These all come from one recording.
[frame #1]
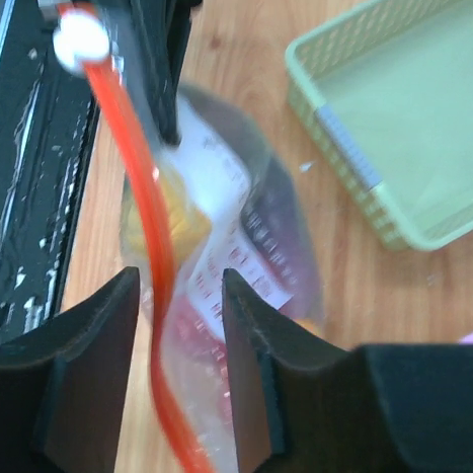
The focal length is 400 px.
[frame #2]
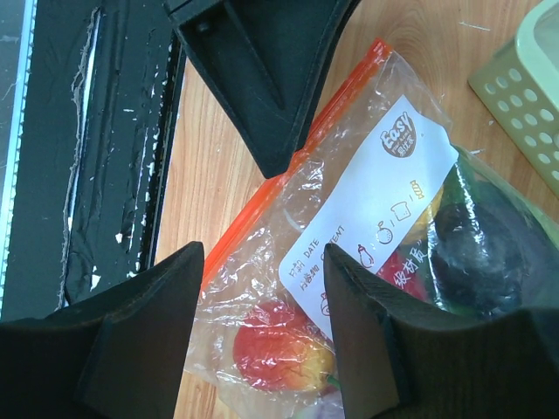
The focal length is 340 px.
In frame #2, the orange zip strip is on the right.
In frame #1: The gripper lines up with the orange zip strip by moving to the left.
